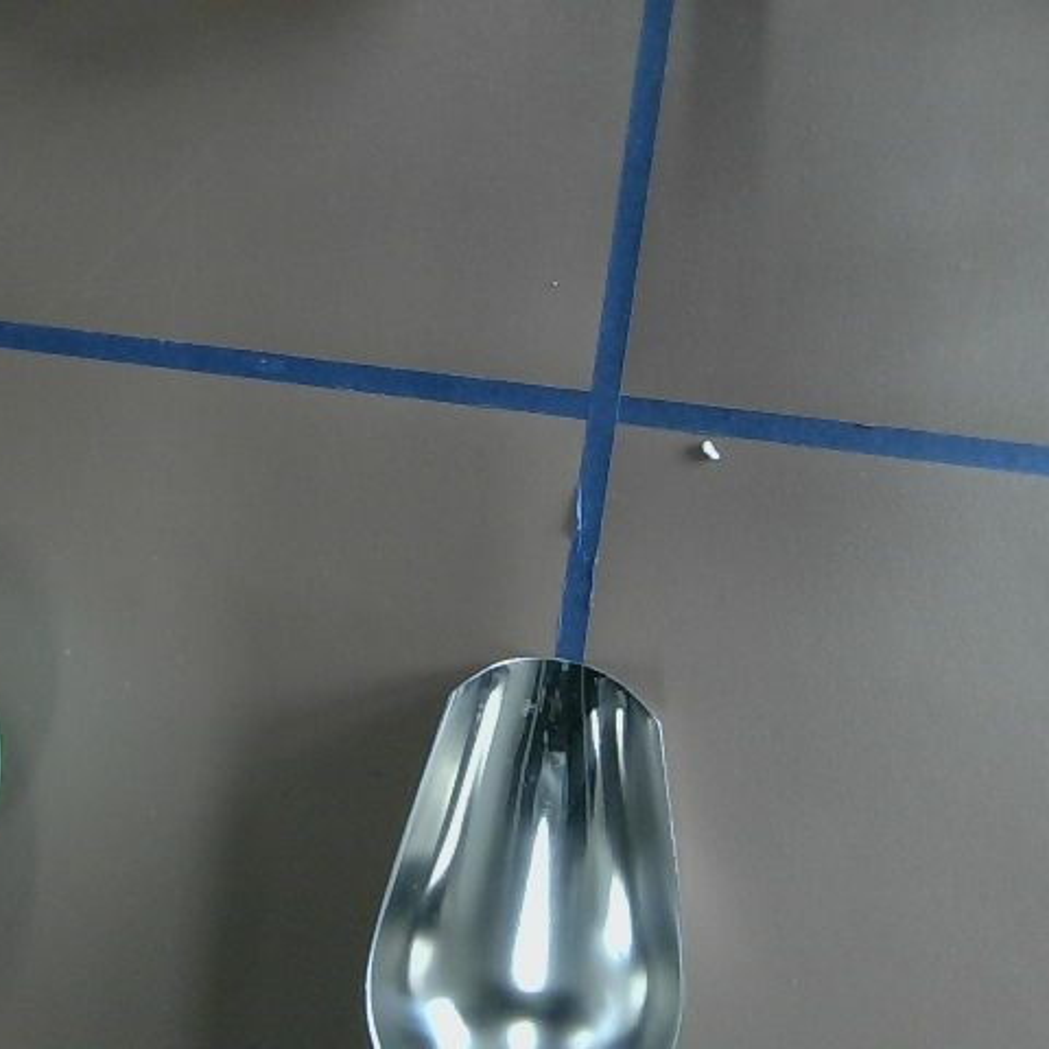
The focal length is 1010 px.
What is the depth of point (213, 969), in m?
0.361
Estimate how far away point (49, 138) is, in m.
0.375
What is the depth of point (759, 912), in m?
0.345
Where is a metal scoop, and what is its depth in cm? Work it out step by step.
Position in the image: (525, 934)
Endpoints: (401, 853), (674, 853)
Apparent size = 674 − 401 = 273 px
True size ≈ 9.0 cm
Depth = focal length × true size / apparent size = 1010 × 9.0 / 273 = 33.3 cm
